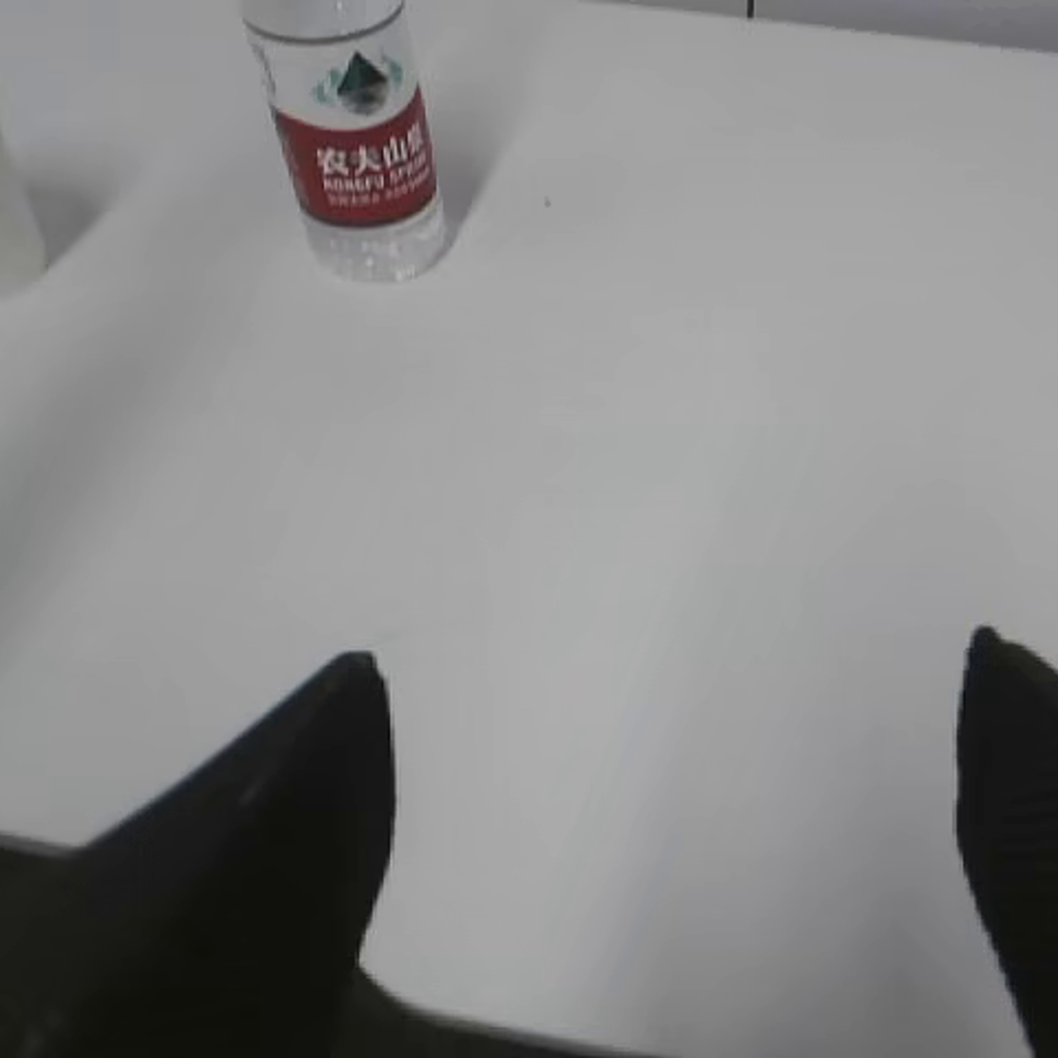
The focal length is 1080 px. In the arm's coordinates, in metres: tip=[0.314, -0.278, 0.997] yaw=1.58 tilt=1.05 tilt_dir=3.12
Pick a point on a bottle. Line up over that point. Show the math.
Bottle: at (338, 60)
Spot straight below the gripper: (621, 1050)
Gap right in the picture: about -0.116 m
Gap up in the picture: about 0.326 m
Picture right, in the arm's axes = (cos(yaw), sin(yaw)) = (cos(1.58), sin(1.58)) = (-0.009, 1.000)
Picture up, in the arm's axes = (-sin(yaw), cos(yaw)) = (-1.000, -0.009)
Move = gap right * picture right + gap up * picture up = -0.116 * (-0.009, 1.000) + 0.326 * (-1.000, -0.009) = (-0.325, -0.119) m
Goal = tip + move = (0.314, -0.278) + (-0.325, -0.119) = (-0.011, -0.397) m
Distance to move = sqrt((-0.325)^2 + (-0.119)^2) = 0.346 m
Lined up before the move (within 0.02 m)? 0.346 >= 0.02, so no
